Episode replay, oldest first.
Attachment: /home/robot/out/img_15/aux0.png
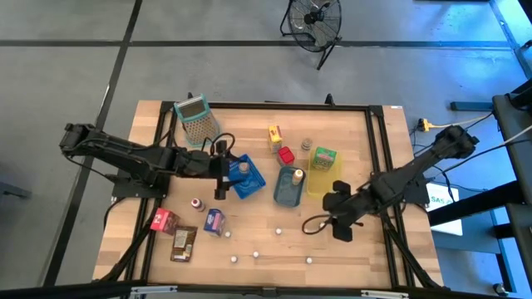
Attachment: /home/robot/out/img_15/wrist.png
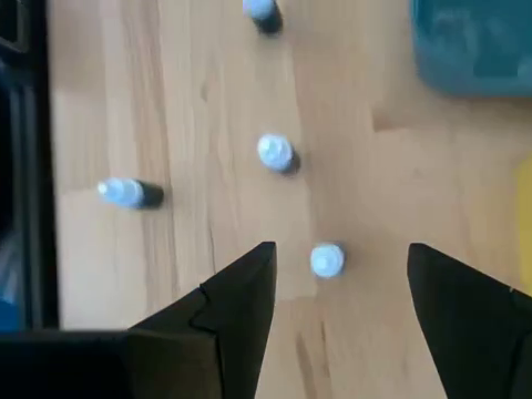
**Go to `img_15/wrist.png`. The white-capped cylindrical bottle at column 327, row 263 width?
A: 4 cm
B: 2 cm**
B

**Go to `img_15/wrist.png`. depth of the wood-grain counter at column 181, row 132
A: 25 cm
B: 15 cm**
A

